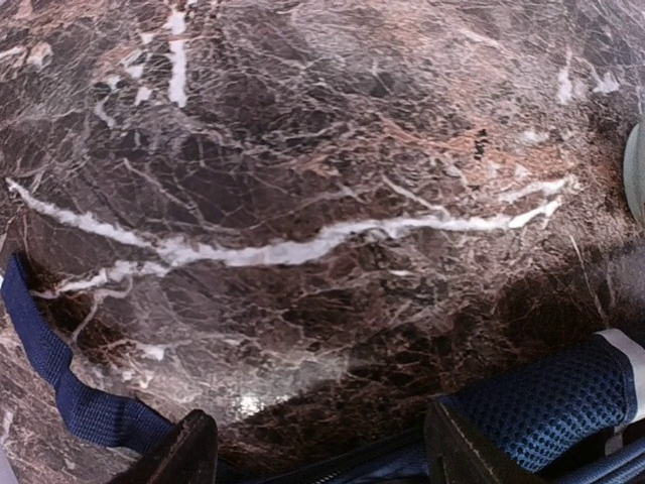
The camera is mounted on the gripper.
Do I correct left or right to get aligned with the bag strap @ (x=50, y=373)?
left
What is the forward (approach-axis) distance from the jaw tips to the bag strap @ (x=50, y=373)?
approximately 0.4 inches
